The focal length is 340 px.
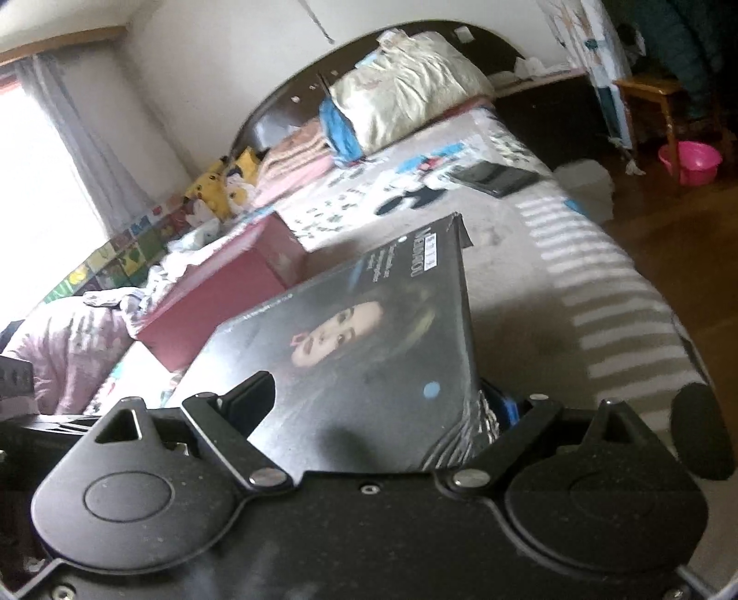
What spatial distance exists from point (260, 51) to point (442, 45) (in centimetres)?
113.7

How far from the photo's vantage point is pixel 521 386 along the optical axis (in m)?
0.20

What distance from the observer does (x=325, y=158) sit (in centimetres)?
142.3

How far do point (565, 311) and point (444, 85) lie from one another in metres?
1.21

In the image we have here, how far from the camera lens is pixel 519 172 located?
449 mm

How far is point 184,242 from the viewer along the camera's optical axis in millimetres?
1591

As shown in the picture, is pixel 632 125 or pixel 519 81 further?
pixel 519 81

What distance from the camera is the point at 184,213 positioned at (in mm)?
2018

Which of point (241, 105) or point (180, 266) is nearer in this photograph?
point (180, 266)

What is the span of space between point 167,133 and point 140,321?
70.82 inches

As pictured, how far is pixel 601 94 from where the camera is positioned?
1.10m

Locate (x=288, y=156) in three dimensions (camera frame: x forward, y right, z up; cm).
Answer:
(153.5, -39.8, 68.9)

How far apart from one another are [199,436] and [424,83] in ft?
4.56

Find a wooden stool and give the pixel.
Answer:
(653, 86)

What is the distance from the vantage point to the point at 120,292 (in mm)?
1104

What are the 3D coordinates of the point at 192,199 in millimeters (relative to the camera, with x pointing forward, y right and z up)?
(2016, -1201, 668)

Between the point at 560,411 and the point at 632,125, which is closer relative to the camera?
the point at 560,411

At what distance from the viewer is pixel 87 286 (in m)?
1.30
